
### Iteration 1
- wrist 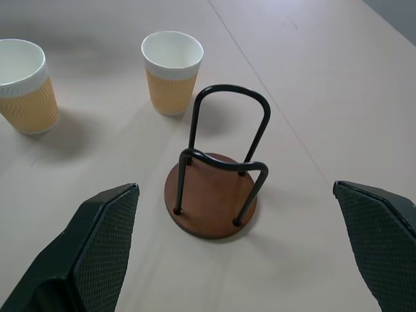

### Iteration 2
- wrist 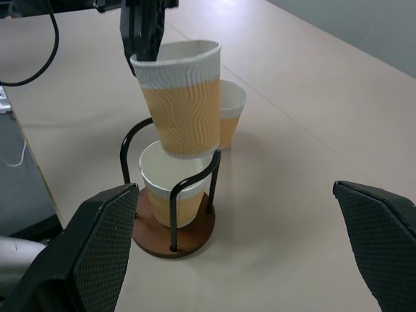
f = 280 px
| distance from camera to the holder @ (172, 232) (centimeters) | 26.7 |
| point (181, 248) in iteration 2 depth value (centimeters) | 30.7 |
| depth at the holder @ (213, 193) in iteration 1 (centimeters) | 30.5 |
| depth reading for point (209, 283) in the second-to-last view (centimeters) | 26.0 |
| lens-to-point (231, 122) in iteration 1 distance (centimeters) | 38.3 |
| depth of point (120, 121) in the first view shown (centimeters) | 34.8 |
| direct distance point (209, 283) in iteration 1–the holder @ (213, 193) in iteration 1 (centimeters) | 9.0 |
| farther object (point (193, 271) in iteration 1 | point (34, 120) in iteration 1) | point (34, 120) in iteration 1 |
